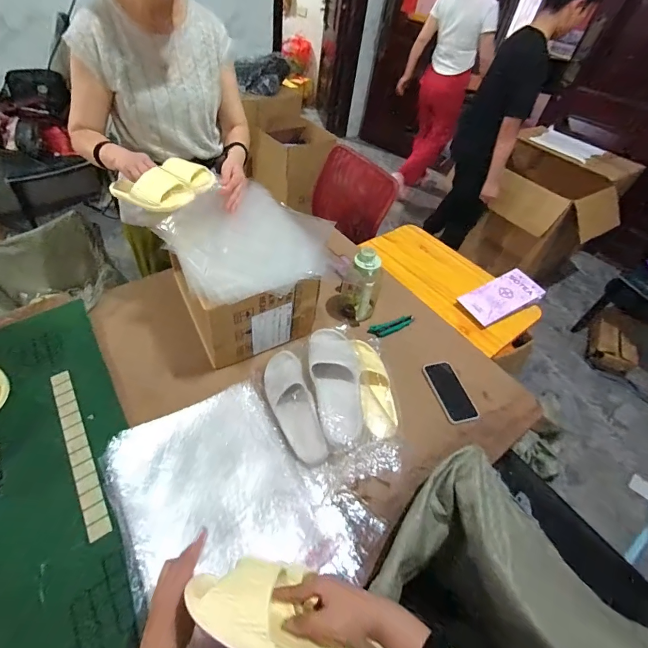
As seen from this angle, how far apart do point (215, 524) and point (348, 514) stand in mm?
252

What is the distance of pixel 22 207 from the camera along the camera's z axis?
1.888 metres

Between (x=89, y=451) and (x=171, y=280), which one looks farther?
(x=171, y=280)

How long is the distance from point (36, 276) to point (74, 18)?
86.2 centimetres

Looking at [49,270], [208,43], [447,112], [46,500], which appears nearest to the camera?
[46,500]

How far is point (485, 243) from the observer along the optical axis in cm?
189.5

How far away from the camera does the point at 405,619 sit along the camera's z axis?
439 mm

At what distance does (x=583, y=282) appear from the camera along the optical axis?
2.065 meters

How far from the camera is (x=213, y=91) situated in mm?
920

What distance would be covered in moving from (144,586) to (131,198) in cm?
74.2

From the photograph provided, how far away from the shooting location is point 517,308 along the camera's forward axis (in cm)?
109.2

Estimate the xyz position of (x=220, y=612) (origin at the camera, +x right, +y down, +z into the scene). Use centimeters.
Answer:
(-12.1, 33.0, 43.7)

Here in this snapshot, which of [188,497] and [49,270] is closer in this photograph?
[188,497]

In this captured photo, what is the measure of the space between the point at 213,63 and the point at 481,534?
121.5cm

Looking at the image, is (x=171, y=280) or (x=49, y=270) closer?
(x=171, y=280)

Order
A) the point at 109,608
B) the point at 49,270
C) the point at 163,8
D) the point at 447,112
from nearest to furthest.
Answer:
the point at 109,608, the point at 163,8, the point at 49,270, the point at 447,112

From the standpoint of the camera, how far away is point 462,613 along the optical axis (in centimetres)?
70.2

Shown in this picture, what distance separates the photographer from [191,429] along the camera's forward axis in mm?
768

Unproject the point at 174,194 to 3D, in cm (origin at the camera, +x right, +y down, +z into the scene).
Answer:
(-34.2, -29.8, 78.1)

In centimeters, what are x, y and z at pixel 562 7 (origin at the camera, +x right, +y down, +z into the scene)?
(85.5, -114.1, 126.0)

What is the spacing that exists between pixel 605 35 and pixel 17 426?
113.20 inches

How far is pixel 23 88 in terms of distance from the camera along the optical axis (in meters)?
1.588

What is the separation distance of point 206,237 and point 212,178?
176 mm
